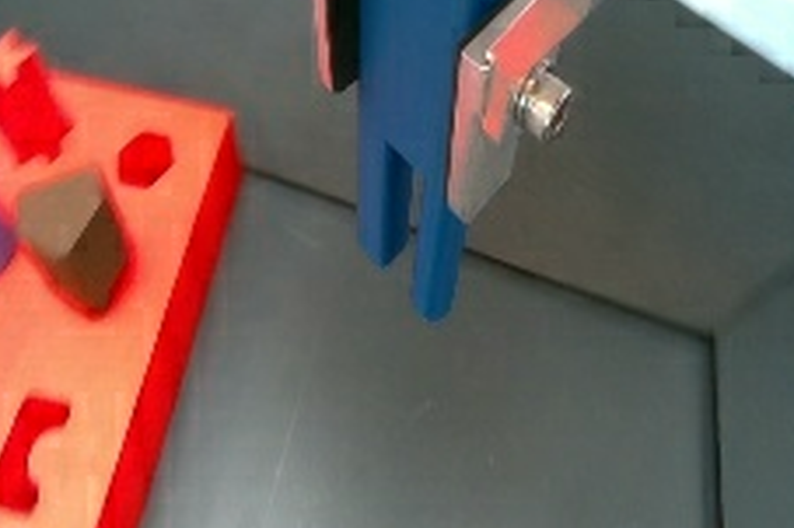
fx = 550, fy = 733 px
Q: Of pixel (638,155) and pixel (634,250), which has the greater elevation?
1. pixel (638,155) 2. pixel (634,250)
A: 1. pixel (638,155)
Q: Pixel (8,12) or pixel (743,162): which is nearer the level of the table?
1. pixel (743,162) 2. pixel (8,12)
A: 2. pixel (8,12)
